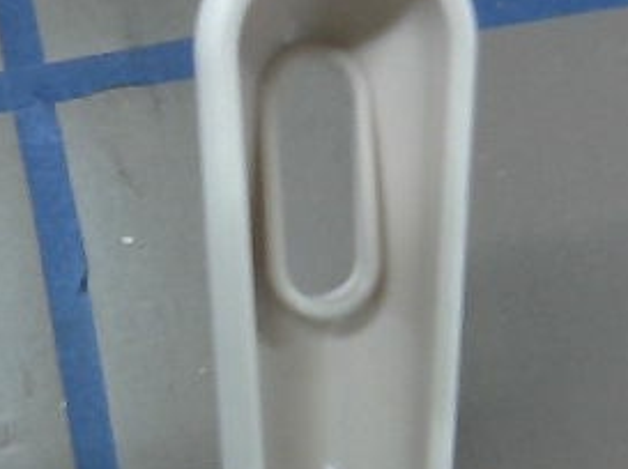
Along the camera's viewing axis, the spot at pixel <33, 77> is 25.8 cm out.
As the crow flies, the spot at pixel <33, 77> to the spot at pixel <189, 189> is 4.7 cm.
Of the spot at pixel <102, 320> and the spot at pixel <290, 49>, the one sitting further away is the spot at pixel <102, 320>.
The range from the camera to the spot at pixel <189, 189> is 25.6 cm.
